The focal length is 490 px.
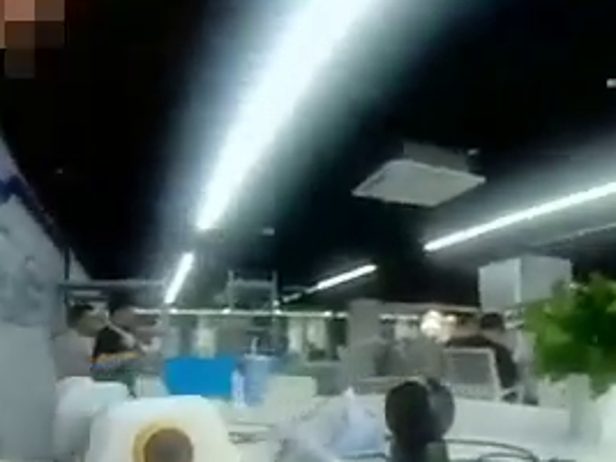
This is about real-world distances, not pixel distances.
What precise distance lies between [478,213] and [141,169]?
327.0 cm

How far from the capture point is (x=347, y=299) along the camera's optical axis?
218.54 inches

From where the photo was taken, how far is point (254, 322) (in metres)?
5.43

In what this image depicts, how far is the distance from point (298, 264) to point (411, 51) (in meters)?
3.38

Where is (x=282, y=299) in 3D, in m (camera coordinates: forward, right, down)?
(5.528, -0.287, 0.771)

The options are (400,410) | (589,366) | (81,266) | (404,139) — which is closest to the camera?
(400,410)

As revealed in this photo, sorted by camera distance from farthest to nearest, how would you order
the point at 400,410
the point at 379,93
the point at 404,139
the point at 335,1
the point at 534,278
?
the point at 534,278 → the point at 404,139 → the point at 379,93 → the point at 335,1 → the point at 400,410

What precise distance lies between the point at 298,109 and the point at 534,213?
2.37 meters

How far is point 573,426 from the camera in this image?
75.5cm

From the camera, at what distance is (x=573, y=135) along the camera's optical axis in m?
3.30

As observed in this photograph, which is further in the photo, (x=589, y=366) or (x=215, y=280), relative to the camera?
(x=215, y=280)

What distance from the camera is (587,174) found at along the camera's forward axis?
3.74 m

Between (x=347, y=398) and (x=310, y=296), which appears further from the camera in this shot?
(x=310, y=296)

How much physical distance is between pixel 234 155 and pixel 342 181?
108.7 cm

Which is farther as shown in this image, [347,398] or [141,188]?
[141,188]

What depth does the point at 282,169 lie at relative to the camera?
439.2 cm

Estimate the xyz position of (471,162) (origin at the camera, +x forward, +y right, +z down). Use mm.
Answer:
(3905, 1334, -611)

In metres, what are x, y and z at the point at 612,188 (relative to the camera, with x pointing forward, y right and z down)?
(3.523, 2.489, -0.498)

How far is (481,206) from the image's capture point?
4.65 metres

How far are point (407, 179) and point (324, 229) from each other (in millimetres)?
1801

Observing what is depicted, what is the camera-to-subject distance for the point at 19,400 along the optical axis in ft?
3.44

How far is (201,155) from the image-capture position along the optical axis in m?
4.14

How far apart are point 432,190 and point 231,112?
6.103 feet
